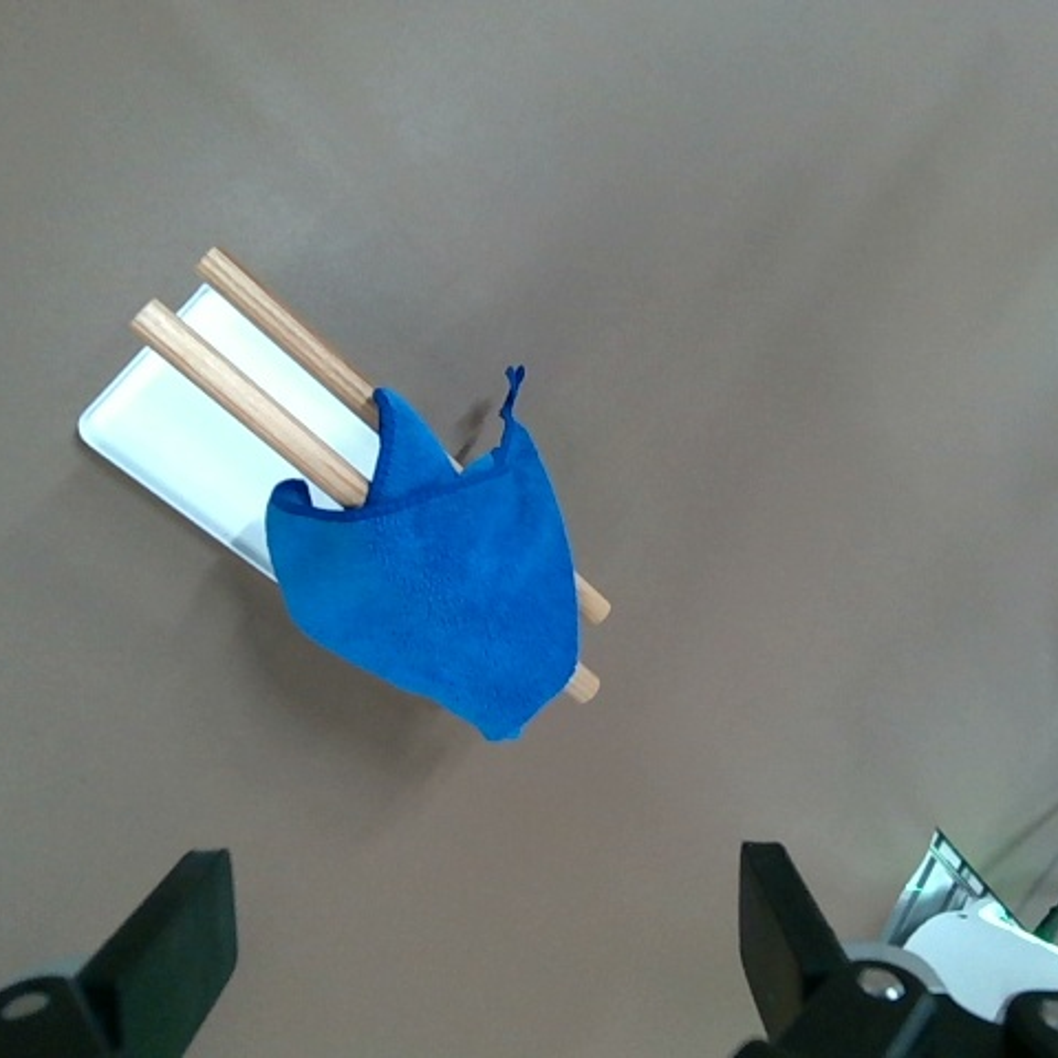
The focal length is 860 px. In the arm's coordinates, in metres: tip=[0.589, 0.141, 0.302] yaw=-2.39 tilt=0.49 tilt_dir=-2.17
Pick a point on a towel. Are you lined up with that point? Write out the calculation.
Towel: pixel (439, 578)
Where the gripper would land: (251, 672)
Error right in the picture ≈ 0.051 m
Error up in the picture ≈ 0.050 m
Picture right, in the arm's axes = (cos(yaw), sin(yaw)) = (cos(-2.39), sin(-2.39)) = (-0.731, -0.683)
Picture up, in the arm's axes = (-sin(yaw), cos(yaw)) = (0.683, -0.731)
Move = error right × picture right + error up × picture up = 0.051 × (-0.731, -0.683) + 0.050 × (0.683, -0.731) = (-0.003, -0.071) m
Goal = tip + move = (0.589, 0.141) + (-0.003, -0.071) = (0.586, 0.070) m
Distance to move = √((-0.003)² + (-0.071)²) = 0.071 m
Lined up (within 0.02 m)? 0.071 ≥ 0.02, so no
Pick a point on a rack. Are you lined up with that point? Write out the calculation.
Rack: pixel (162, 433)
Where the gripper would land: (251, 672)
Error right in the picture ≈ -0.041 m
Error up in the picture ≈ 0.120 m
Picture right, in the arm's axes = (cos(yaw), sin(yaw)) = (cos(-2.39), sin(-2.39)) = (-0.731, -0.683)
Picture up, in the arm's axes = (-sin(yaw), cos(yaw)) = (0.683, -0.731)
Move = error right × picture right + error up × picture up = -0.041 × (-0.731, -0.683) + 0.120 × (0.683, -0.731) = (0.112, -0.060) m
Goal = tip + move = (0.589, 0.141) + (0.112, -0.060) = (0.701, 0.081) m
Distance to move = √(0.112² + (-0.060)²) = 0.127 m
Lined up (within 0.02 m)? 0.127 ≥ 0.02, so no
